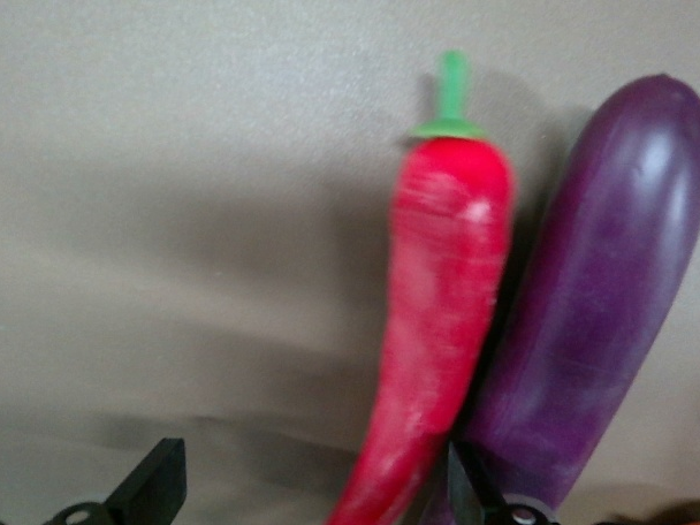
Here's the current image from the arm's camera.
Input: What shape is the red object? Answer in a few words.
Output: long, tapering and slightly curved
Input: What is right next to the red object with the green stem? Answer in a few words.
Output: a purple eggplant
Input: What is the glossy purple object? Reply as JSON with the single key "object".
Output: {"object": "eggplant"}
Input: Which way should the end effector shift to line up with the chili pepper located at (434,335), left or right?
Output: right
